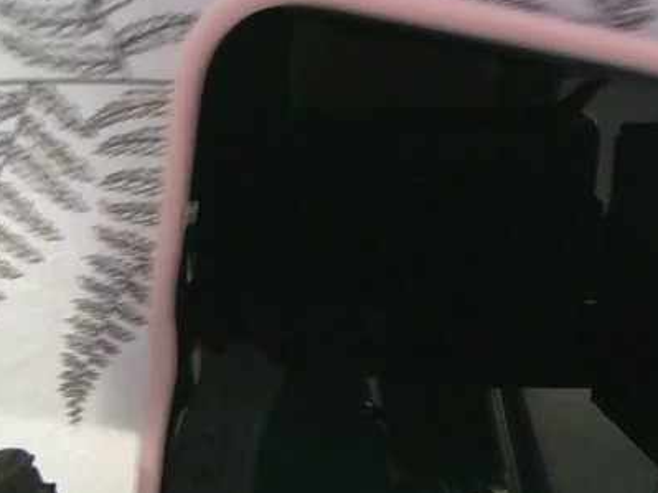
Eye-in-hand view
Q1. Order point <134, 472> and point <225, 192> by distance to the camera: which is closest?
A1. Point <225, 192>

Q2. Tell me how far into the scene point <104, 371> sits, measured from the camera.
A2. 10.8 cm

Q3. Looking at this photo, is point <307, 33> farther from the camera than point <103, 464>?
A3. No

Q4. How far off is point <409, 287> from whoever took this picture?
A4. 9.8 cm

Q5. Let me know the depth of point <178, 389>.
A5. 10.8 cm

